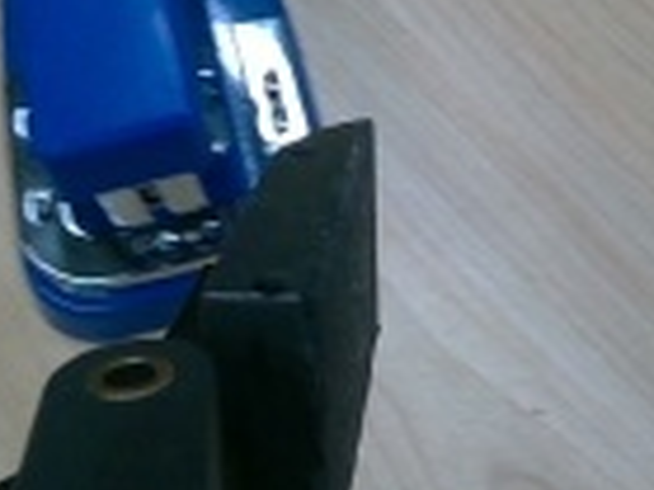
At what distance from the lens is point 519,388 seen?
18.0 cm

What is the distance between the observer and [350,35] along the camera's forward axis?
8.35 inches

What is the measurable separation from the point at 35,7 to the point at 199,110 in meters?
0.032

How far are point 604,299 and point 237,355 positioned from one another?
0.406 feet

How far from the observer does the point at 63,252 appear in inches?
7.18

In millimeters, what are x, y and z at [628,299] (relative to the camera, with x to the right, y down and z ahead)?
(55, 10, 184)

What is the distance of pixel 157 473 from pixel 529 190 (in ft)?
0.468

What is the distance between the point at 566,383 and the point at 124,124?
3.41 inches

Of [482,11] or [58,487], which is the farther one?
[482,11]

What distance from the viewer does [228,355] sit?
75mm

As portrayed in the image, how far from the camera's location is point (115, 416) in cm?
6.7

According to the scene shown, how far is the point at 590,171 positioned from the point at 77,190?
0.094 m

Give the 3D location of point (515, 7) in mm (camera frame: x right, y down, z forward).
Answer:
(40, -50, 211)

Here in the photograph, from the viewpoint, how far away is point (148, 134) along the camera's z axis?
0.518ft

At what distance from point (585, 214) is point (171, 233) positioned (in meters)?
0.076

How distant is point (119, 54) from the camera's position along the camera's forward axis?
161mm

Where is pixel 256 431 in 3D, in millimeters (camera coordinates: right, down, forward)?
(-5, 13, 76)

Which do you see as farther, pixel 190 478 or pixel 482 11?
pixel 482 11

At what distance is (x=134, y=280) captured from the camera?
18.1 centimetres

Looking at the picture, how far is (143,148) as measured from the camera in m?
0.159
